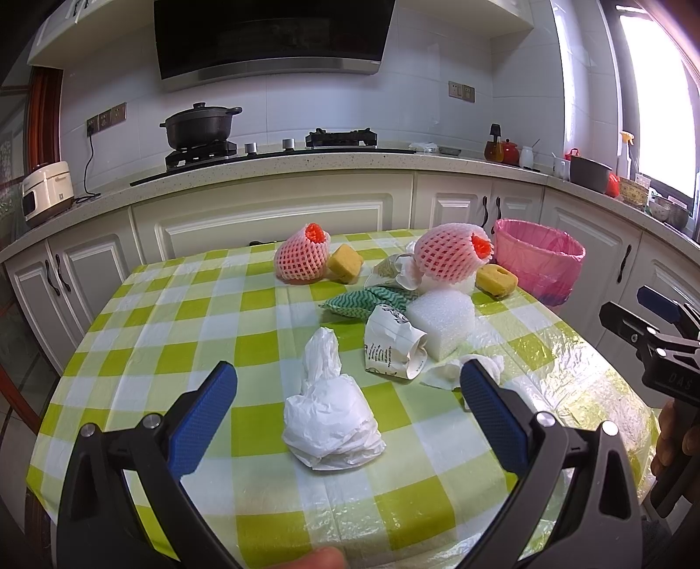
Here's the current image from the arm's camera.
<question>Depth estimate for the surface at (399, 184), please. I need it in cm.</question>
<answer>65.9 centimeters from the camera.</answer>
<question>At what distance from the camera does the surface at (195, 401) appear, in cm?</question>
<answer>It's 7.7 centimeters away.</answer>
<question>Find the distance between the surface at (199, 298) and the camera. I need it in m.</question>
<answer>Roughly 0.413 meters from the viewpoint.</answer>
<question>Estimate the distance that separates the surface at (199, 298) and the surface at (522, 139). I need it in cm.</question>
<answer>That's roughly 149.0 centimeters.</answer>
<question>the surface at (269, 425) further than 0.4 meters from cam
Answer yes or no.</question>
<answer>no</answer>
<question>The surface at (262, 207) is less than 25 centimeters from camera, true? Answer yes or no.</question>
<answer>no</answer>
